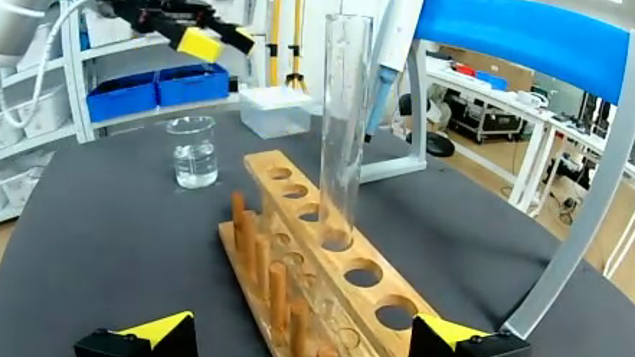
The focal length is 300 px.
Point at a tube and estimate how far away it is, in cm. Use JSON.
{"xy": [349, 33], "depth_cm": 10.6}
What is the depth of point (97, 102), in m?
1.30
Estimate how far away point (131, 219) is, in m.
0.32
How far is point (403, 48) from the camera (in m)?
0.27
